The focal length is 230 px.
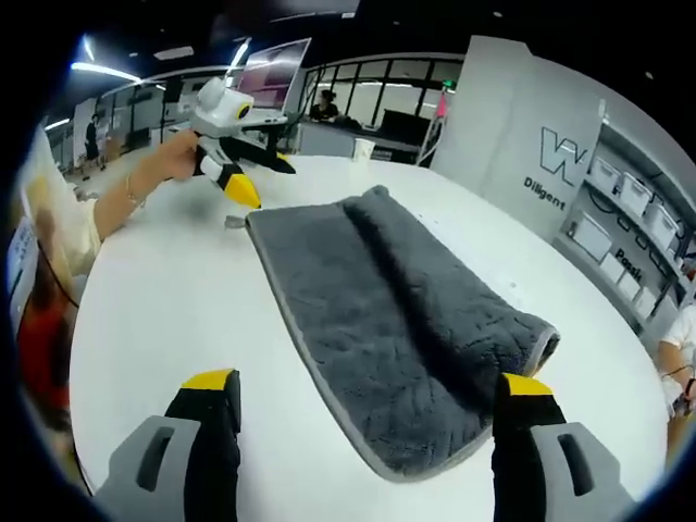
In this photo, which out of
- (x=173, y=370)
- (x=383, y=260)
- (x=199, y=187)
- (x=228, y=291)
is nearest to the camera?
(x=173, y=370)

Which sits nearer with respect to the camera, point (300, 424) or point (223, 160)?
point (300, 424)

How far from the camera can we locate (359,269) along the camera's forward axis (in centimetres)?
24.8

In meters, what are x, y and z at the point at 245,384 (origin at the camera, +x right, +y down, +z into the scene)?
(-0.083, 0.081, 0.136)

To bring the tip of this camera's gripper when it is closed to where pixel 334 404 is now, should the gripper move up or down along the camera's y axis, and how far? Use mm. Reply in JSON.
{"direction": "down", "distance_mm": 37}

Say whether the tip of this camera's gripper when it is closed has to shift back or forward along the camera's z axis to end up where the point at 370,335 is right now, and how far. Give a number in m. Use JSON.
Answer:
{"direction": "forward", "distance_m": 0.055}

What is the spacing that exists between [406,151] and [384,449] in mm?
2694

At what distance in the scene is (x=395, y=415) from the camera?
13.2 centimetres

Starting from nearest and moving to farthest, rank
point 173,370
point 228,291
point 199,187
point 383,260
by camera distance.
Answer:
point 173,370, point 228,291, point 383,260, point 199,187

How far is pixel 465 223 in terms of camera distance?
504 mm

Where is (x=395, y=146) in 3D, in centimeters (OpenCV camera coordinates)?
(37.0, -133.7, 218.3)

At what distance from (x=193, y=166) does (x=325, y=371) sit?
1.050 feet

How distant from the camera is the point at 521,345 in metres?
0.123

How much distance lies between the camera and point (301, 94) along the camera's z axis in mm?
4758

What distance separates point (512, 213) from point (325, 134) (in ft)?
7.139

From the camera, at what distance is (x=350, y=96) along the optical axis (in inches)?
153.25

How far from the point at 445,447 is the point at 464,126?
2.760m

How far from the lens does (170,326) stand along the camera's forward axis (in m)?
0.146

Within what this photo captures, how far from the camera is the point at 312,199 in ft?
1.322

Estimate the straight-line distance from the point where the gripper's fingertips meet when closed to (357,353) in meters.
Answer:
0.042

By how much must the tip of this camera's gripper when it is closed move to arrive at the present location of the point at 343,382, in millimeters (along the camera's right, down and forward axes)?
(-24, 23, 21)

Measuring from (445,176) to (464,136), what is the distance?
0.550m

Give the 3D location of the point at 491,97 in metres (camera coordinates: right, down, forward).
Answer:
(1.395, -1.866, 1.632)

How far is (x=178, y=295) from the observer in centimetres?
17.4

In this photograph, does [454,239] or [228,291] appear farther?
[454,239]

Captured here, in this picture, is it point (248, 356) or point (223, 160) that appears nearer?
point (248, 356)

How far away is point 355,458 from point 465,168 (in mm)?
2696
